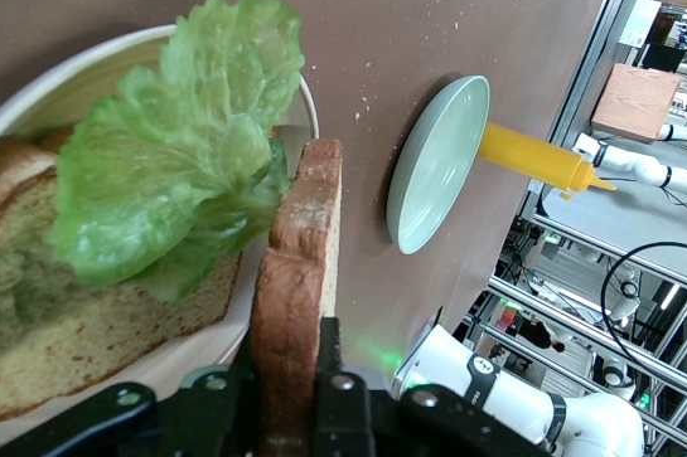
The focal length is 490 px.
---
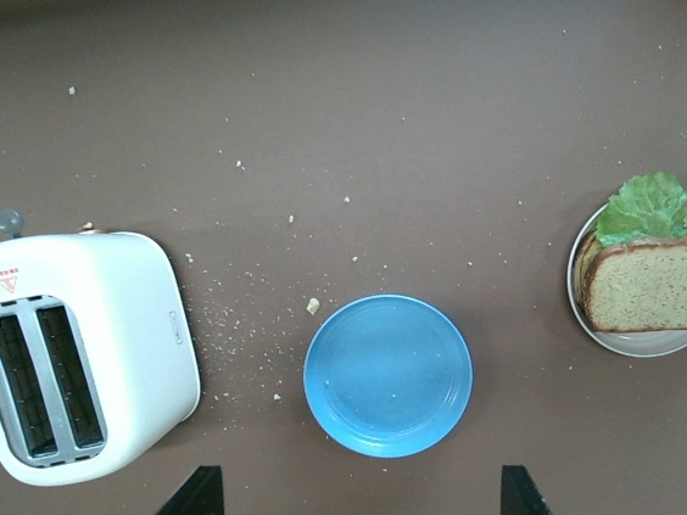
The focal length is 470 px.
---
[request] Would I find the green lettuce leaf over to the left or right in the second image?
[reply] Right.
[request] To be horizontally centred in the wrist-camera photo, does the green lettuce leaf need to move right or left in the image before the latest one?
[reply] Right.
